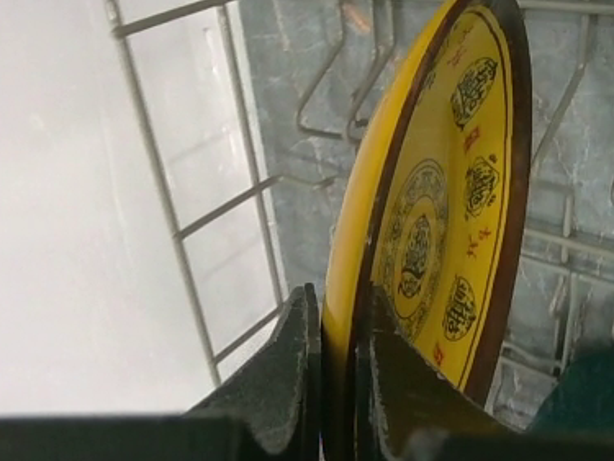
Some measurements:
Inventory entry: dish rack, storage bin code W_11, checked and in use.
Is the camera more than 12 cm away from the surface at 455,54? yes
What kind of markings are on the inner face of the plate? It has dark, ornate character-like designs, with smaller red marks between them.
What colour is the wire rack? Off-white or light grey
which is nearer, the yellow-gold patterned dish at 449,174 or the surface at 30,165 yellow-gold patterned dish at 449,174
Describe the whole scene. A yellow patterned plate with a dark brown rim stands on edge in a pale wire rack, with the dark gripper at the bottom of the view. Behind the wires is a mottled grey surface, and a plain white area fills the left side. Part of something dark green shows at the lower right.
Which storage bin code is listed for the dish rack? The storage bin code listed for the dish rack is W_11.
